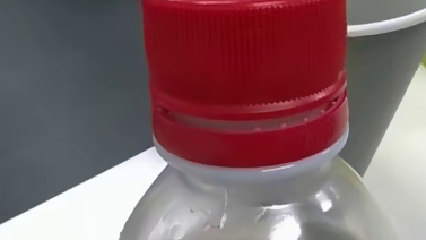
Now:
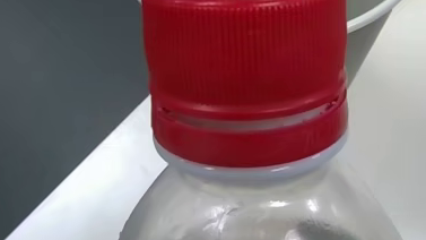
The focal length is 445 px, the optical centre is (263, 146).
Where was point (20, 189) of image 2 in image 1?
out of view
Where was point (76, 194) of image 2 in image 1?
[32, 230]
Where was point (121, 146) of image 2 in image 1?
[100, 193]
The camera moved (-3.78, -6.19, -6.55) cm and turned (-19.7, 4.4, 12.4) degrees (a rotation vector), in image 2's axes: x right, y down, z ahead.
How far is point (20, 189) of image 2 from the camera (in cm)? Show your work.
Same point in image 1: out of view, so can't triangulate
Estimated depth ≈ 46.9 cm
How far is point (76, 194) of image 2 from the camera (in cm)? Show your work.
Same point in image 1: (32, 230)
Lens distortion: small
Corrected for the turn = (32, 230) rotated by (19.7, -4.4, -12.4) degrees = (1, 129)
Parallax in x = 1 - 76 = -75 px
Pixels from centre = 1 - 263 = -262 px
Depth = (focal length · move right - pixels from centre · move ahead) / parallax = (445 · (-3.78) - (-262) · (-6.55)) / (-75) = (-1682.1 - 1716.1) / (-75) = -3398.2 / (-75) = 45.3 cm
